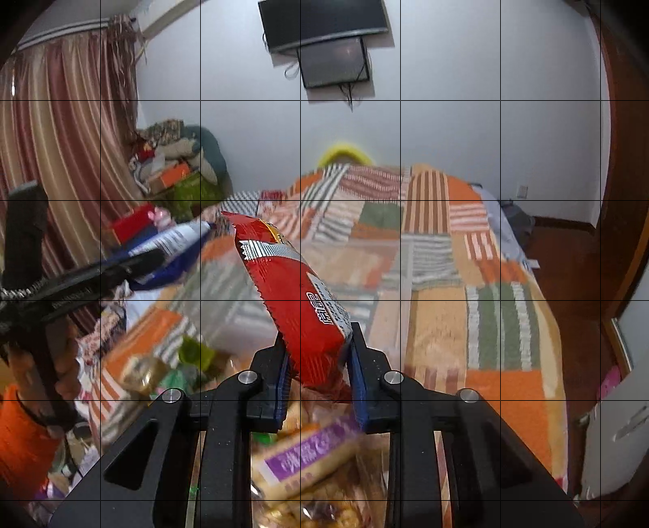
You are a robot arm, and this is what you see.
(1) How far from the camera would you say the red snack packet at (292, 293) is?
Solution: 94 millimetres
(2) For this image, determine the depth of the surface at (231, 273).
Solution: 442 millimetres
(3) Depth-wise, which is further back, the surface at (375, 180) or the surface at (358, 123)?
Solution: the surface at (358, 123)
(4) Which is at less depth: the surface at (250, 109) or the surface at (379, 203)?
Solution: the surface at (379, 203)
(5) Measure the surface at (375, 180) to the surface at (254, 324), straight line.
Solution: 583 millimetres
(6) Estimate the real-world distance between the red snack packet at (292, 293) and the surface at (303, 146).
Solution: 1669 millimetres
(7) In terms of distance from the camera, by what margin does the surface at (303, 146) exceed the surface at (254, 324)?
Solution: 1193 millimetres
